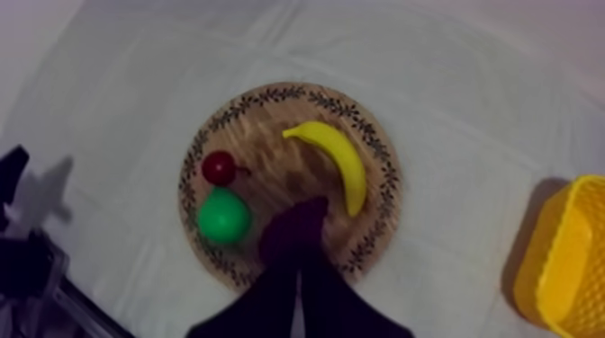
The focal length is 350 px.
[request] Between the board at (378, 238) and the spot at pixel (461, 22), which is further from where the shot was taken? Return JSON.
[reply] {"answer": "spot at pixel (461, 22)"}
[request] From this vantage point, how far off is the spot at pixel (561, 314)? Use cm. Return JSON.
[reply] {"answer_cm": 39.6}
